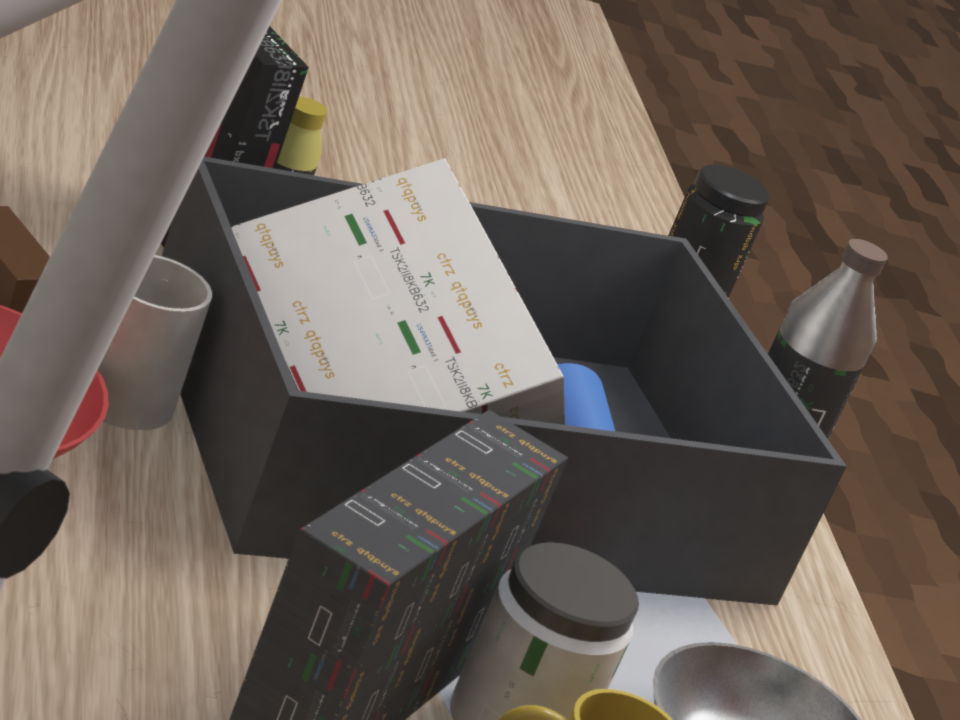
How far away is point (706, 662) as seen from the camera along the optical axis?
1.464m

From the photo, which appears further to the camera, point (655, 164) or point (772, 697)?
point (655, 164)

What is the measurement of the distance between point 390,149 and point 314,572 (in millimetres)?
888

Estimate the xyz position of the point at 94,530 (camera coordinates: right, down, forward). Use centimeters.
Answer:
(-23.5, 10.4, 142.0)

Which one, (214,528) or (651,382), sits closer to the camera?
(214,528)

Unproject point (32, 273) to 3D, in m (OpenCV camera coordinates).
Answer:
(-0.301, -0.058, 1.565)

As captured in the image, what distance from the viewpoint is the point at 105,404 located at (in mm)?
1463

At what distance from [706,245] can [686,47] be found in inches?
117.89

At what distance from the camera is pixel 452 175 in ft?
5.242

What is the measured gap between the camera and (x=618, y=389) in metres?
1.805

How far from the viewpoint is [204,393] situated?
5.052ft

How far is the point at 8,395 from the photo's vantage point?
3.482 feet

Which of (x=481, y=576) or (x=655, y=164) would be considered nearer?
(x=481, y=576)

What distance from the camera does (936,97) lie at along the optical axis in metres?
5.050

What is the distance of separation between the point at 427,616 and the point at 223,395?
0.922 feet

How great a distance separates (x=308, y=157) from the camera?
179.1 cm

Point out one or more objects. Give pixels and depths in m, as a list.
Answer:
- mug (154, 346): 1.498 m

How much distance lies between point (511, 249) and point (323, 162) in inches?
11.74
